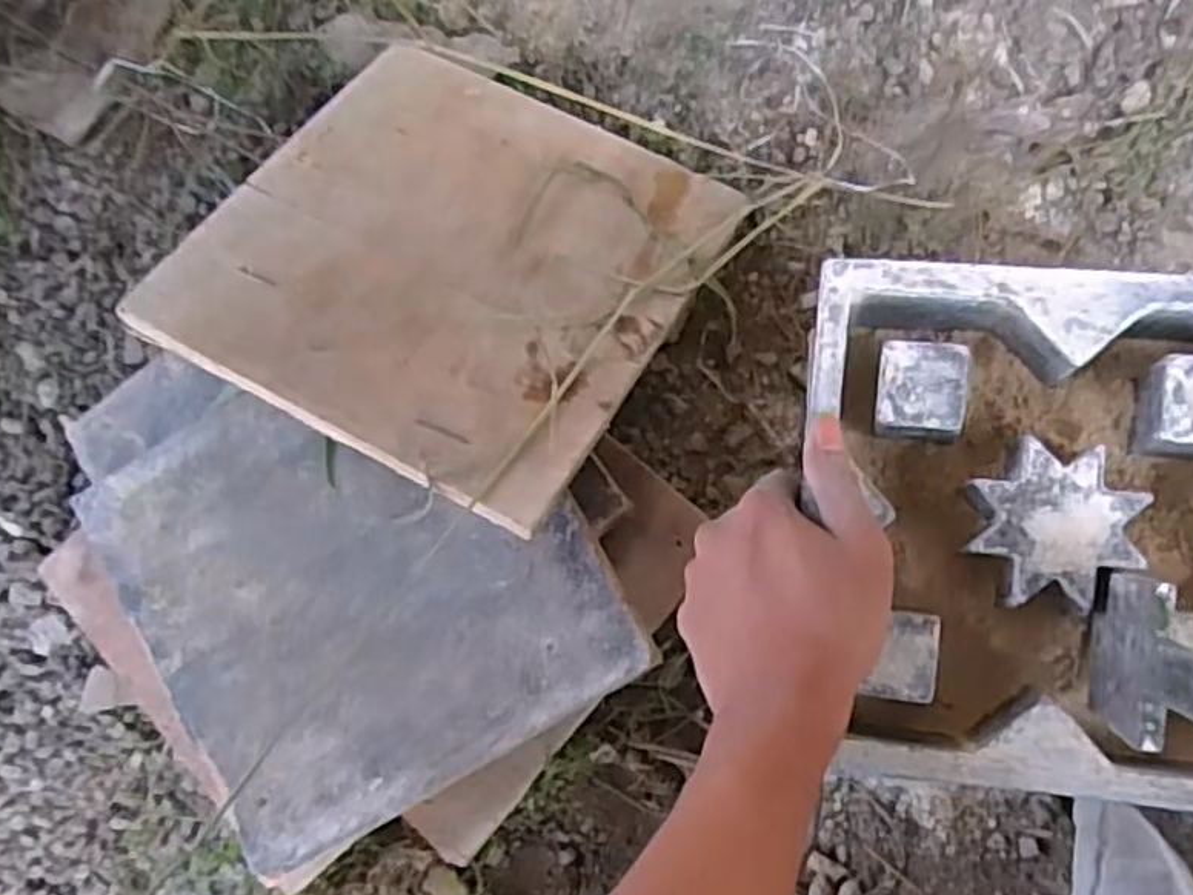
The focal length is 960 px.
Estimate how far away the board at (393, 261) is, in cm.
52.2
